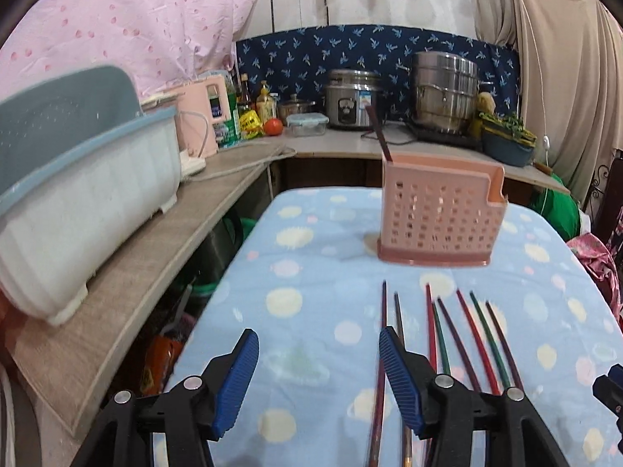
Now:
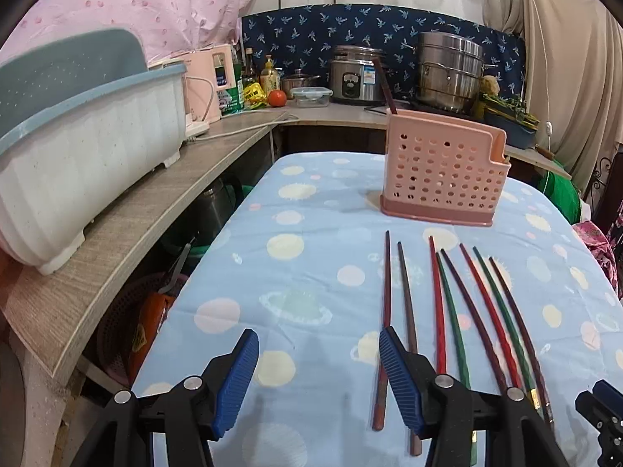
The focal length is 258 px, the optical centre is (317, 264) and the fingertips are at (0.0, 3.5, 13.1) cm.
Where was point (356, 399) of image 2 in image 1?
[351, 452]
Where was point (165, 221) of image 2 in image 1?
[166, 279]
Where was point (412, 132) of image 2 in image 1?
[407, 180]
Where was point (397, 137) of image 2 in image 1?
[392, 186]
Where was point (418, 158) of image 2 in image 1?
[414, 205]
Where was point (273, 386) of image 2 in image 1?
[276, 442]
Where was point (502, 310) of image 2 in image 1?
[496, 358]
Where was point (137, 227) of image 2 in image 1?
[138, 285]
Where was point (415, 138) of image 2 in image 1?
[411, 186]
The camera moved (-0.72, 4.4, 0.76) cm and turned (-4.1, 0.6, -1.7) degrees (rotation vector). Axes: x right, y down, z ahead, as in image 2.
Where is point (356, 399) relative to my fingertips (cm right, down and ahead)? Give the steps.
In image 1: (351, 452)
Lens distortion: too large to triangulate
Depth by eye ≈ 17.8 cm
Right of the camera ≈ 3.0 cm
Down from the camera ≈ 10.4 cm
From the fingertips = (right, down, depth) − fingertips = (3.0, 10.4, 17.8) − (0.0, 3.5, 13.1) = (3.0, 6.9, 4.7) cm
Between the fingers? no
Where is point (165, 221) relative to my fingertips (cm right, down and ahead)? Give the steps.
In image 1: (166, 279)
Lens distortion: too large to triangulate
Depth by eye ≈ 26.0 cm
Right of the camera ≈ -17.7 cm
Down from the camera ≈ -5.0 cm
From the fingertips = (right, down, depth) − fingertips = (-17.7, -5.0, 26.0) − (0.0, 3.5, 13.1) = (-17.7, -8.5, 12.9) cm
Between the fingers? no
